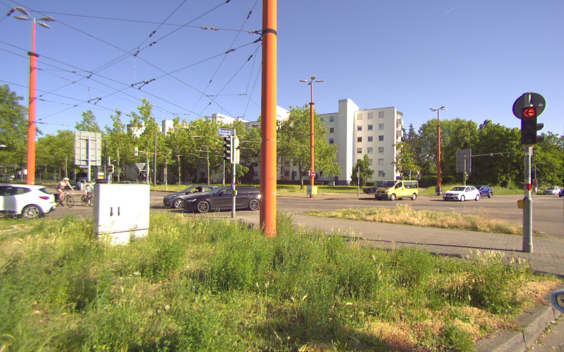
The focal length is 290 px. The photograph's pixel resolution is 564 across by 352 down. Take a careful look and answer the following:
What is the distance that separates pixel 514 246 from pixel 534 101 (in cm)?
323

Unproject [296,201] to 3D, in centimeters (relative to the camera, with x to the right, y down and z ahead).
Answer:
(99, 176, 2298)

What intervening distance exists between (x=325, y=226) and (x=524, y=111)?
19.5 feet

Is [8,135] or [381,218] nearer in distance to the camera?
[381,218]

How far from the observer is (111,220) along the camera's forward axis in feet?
21.8

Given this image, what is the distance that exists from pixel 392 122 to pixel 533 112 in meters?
67.0

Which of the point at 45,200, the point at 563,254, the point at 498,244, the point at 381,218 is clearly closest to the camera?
the point at 563,254

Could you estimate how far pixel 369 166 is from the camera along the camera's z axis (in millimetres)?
71783

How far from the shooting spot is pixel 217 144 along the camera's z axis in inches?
2253

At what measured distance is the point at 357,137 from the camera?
3019 inches

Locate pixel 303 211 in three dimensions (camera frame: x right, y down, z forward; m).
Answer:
(0.92, 1.56, 14.22)

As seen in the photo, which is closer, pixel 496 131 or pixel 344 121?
pixel 496 131

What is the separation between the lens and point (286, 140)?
53.7m

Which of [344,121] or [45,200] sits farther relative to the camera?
[344,121]

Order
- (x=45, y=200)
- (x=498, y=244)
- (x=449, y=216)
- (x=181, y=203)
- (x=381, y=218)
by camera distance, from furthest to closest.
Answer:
(x=181, y=203) > (x=45, y=200) > (x=381, y=218) > (x=449, y=216) > (x=498, y=244)

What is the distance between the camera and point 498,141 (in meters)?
63.1

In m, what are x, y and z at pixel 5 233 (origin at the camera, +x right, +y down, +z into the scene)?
(-6.92, 1.32, 7.17)

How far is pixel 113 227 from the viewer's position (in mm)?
6698

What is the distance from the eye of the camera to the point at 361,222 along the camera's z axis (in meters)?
10.6

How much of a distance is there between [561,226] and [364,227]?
23.1 ft

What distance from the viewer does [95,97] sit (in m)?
14.2

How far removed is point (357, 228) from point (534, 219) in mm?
8175

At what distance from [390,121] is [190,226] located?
69.2 metres
